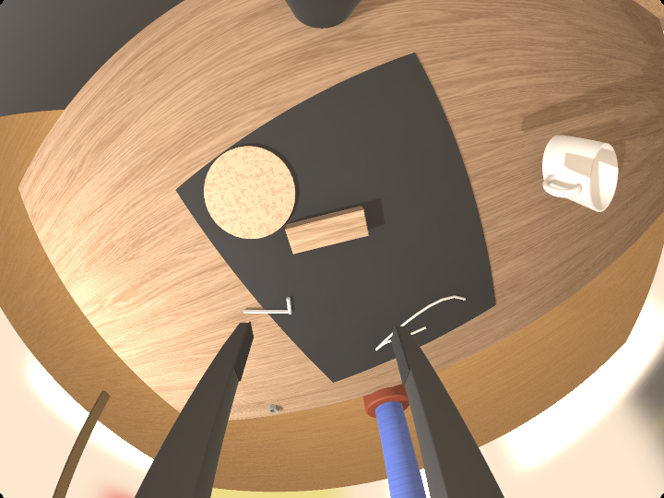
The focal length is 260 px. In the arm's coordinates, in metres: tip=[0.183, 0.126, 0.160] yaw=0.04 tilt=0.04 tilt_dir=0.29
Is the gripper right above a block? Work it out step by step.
Block: at (327, 230)
Where the gripper would land: (318, 224)
Offset right in the picture ≈ 0.010 m
Offset up in the picture ≈ -0.005 m
Picture right, in the arm's axes = (cos(yaw), sin(yaw)) = (cos(0.04), sin(0.04)) = (0.999, 0.040)
Picture up, in the arm's axes = (-sin(yaw), cos(yaw)) = (-0.040, 0.999)
Move = offset right × picture right + offset up × picture up = 0.010 × (0.999, 0.040) + (-0.005) × (-0.040, 0.999) = (0.010, -0.005) m
Target = tip + move = (0.183, 0.126) + (0.010, -0.005) = (0.193, 0.121) m
Distance to move = √(0.010² + (-0.005)²) = 0.011 m
Lined up (within 0.02 m)? 0.011 < 0.02, so yes
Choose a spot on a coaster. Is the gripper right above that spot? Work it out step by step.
Coaster: at (249, 192)
Where the gripper would land: (318, 224)
Offset right in the picture ≈ -0.073 m
Offset up in the picture ≈ 0.032 m
Picture right, in the arm's axes = (cos(yaw), sin(yaw)) = (cos(0.04), sin(0.04)) = (0.999, 0.040)
Picture up, in the arm's axes = (-sin(yaw), cos(yaw)) = (-0.040, 0.999)
Move = offset right × picture right + offset up × picture up = -0.073 × (0.999, 0.040) + 0.032 × (-0.040, 0.999) = (-0.074, 0.029) m
Target = tip + move = (0.183, 0.126) + (-0.074, 0.029) = (0.109, 0.155) m
Distance to move = √((-0.074)² + 0.029²) = 0.079 m
Lined up (within 0.02 m)? 0.079 ≥ 0.02, so no
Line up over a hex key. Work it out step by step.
Hex key: at (272, 311)
Where the gripper would land: (318, 224)
Offset right in the picture ≈ -0.058 m
Offset up in the picture ≈ -0.123 m
Picture right, in the arm's axes = (cos(yaw), sin(yaw)) = (cos(0.04), sin(0.04)) = (0.999, 0.040)
Picture up, in the arm's axes = (-sin(yaw), cos(yaw)) = (-0.040, 0.999)
Move = offset right × picture right + offset up × picture up = -0.058 × (0.999, 0.040) + (-0.123) × (-0.040, 0.999) = (-0.053, -0.125) m
Target = tip + move = (0.183, 0.126) + (-0.053, -0.125) = (0.130, 0.001) m
Distance to move = √((-0.053)² + (-0.125)²) = 0.136 m
Lined up already (within 0.02 m)? 0.136 ≥ 0.02, so no
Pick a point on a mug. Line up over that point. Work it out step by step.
Mug: at (575, 171)
Where the gripper would land: (318, 224)
Offset right in the picture ≈ 0.305 m
Offset up in the picture ≈ 0.100 m
Picture right, in the arm's axes = (cos(yaw), sin(yaw)) = (cos(0.04), sin(0.04)) = (0.999, 0.040)
Picture up, in the arm's axes = (-sin(yaw), cos(yaw)) = (-0.040, 0.999)
Move = offset right × picture right + offset up × picture up = 0.305 × (0.999, 0.040) + 0.100 × (-0.040, 0.999) = (0.301, 0.112) m
Target = tip + move = (0.183, 0.126) + (0.301, 0.112) = (0.484, 0.238) m
Distance to move = √(0.301² + 0.112²) = 0.321 m
Lined up already (within 0.02 m)? 0.321 ≥ 0.02, so no
